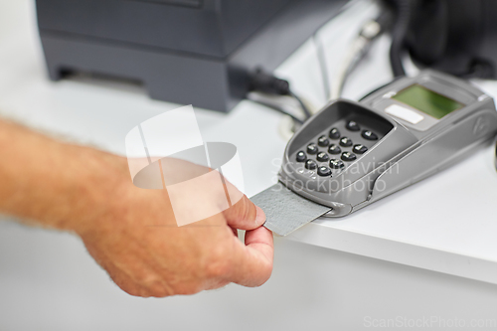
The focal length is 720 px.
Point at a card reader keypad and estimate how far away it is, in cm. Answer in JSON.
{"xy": [336, 148], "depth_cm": 53.0}
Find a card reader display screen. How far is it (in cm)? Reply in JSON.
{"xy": [427, 101], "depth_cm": 57.1}
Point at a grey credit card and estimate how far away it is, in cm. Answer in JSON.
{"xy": [286, 209], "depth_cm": 51.3}
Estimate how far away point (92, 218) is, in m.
0.45
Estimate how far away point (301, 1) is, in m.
0.71
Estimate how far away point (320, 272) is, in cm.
54.4
